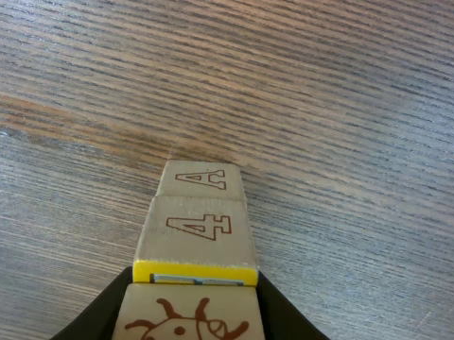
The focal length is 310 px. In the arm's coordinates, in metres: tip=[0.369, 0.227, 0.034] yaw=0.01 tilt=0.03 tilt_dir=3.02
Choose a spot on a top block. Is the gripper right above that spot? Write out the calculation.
Top block: pixel (204, 179)
Where the gripper would land: (194, 206)
Gap right in the picture ≈ 0.003 m
Gap up in the picture ≈ 0.023 m
Picture right, in the arm's axes = (cos(yaw), sin(yaw)) = (cos(0.01), sin(0.01)) = (1.000, 0.010)
Picture up, in the arm's axes = (-sin(yaw), cos(yaw)) = (-0.010, 1.000)
Move = gap right * picture right + gap up * picture up = 0.003 * (1.000, 0.010) + 0.023 * (-0.010, 1.000) = (0.003, 0.023) m
Target = tip + move = (0.369, 0.227) + (0.003, 0.023) = (0.372, 0.250) m
Length of the move = sqrt(0.003^2 + 0.023^2) = 0.023 m
Lined up (within 0.02 m)? 0.023 >= 0.02, so no
